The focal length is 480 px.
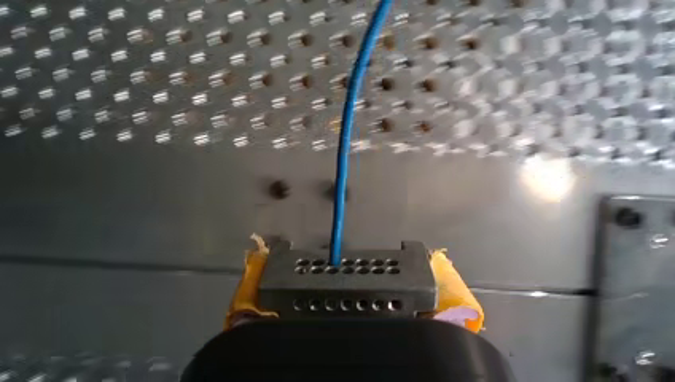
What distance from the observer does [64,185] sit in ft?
0.820

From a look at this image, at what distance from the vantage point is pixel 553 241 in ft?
0.779

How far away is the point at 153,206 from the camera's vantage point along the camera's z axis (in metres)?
0.248

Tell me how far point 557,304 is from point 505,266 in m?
0.033

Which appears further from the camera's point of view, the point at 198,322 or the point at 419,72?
the point at 198,322

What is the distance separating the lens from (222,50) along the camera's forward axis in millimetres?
235

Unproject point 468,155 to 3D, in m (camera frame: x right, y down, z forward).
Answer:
(0.063, -0.024, 0.234)

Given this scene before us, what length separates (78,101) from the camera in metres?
0.243

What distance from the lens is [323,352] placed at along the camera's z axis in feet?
0.245

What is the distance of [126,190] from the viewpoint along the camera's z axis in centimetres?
24.8

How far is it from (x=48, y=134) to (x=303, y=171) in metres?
0.132

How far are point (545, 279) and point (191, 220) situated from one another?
0.596 ft

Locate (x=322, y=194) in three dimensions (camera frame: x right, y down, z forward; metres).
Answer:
(-0.009, -0.005, 0.242)

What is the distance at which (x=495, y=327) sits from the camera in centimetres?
24.5

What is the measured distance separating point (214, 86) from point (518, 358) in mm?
206

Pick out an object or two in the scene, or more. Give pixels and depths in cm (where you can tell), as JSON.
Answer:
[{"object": "blue cable", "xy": [344, 136]}, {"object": "dark connector block", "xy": [347, 288], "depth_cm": 10.7}]

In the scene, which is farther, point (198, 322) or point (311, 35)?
point (198, 322)
